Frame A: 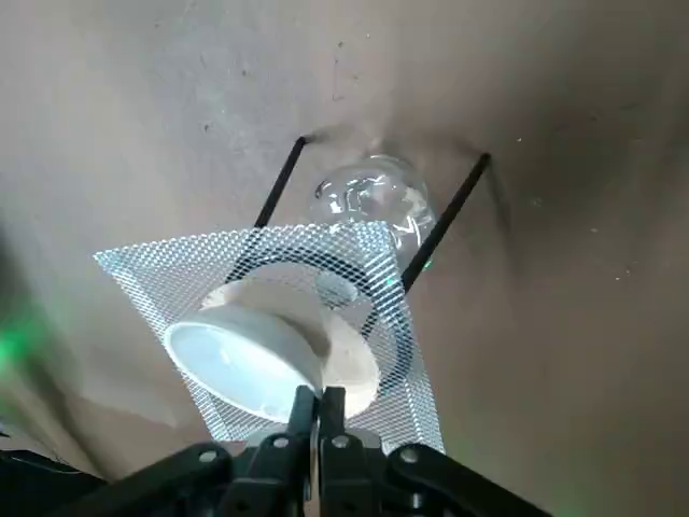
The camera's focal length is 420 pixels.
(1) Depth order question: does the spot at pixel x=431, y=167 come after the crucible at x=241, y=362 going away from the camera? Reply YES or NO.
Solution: YES.
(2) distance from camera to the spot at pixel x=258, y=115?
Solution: 0.257 m.
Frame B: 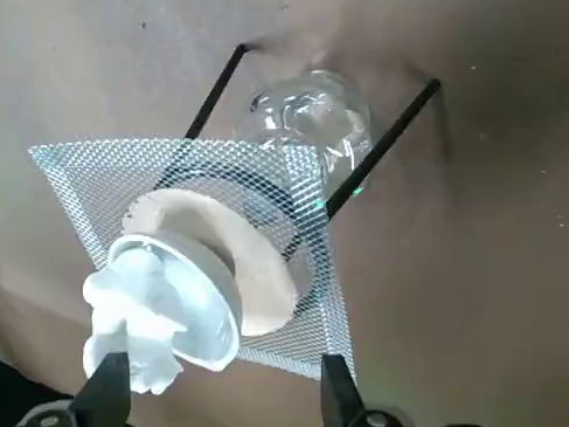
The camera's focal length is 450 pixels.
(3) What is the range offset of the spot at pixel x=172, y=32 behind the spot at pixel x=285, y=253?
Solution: 0.102 m.
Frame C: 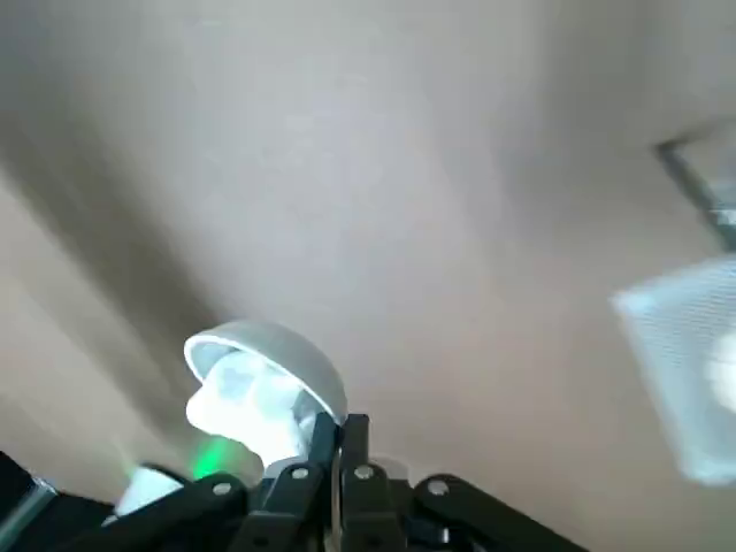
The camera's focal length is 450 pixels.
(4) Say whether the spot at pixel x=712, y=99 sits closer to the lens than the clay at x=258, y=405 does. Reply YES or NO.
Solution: NO.
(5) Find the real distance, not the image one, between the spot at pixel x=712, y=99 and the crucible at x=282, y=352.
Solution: 0.255 m.
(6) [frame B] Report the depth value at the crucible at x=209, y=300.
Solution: 0.159 m.
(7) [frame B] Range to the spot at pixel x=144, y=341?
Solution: 0.153 m.
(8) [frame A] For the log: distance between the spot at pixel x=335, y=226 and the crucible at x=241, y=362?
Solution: 0.066 m.
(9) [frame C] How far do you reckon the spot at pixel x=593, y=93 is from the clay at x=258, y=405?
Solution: 0.240 m.
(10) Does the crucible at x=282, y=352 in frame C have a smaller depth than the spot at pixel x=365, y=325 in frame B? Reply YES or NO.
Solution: YES.
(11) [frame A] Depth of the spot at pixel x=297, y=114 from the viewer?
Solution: 0.248 m.
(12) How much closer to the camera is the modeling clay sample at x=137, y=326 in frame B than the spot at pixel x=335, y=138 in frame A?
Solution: 0.098 m.
